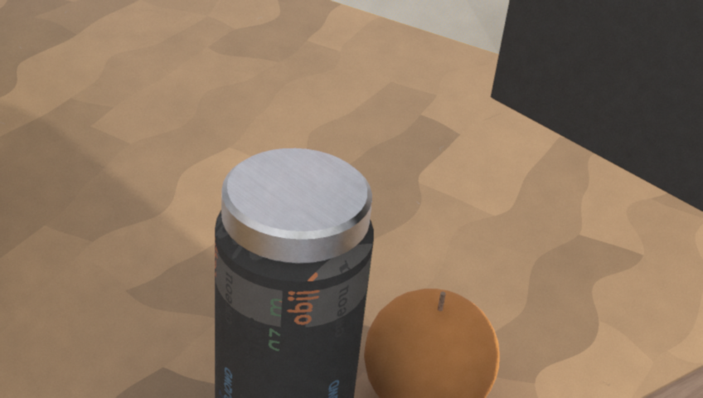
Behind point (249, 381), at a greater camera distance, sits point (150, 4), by 424 mm.
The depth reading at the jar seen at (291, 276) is 357 mm.
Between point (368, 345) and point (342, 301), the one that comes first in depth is point (342, 301).
